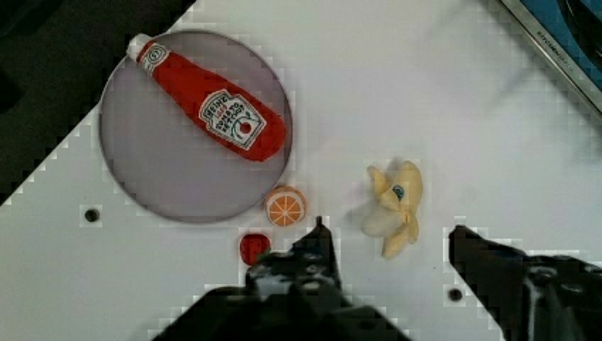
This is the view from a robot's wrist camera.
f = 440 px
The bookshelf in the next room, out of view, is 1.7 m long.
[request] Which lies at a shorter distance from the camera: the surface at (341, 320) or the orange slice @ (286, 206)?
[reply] That's the surface at (341, 320).
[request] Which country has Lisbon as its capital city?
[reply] Portugal
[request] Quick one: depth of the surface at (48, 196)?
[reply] Approximately 562 millimetres.
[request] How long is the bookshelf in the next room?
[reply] 1.7 m
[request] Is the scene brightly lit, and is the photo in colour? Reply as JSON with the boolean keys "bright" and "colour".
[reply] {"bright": true, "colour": true}
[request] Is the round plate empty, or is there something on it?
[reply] The plate has a red ketchup bottle lying on it.
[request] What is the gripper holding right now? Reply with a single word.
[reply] Nothing
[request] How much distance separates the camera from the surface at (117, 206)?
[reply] About 565 millimetres.
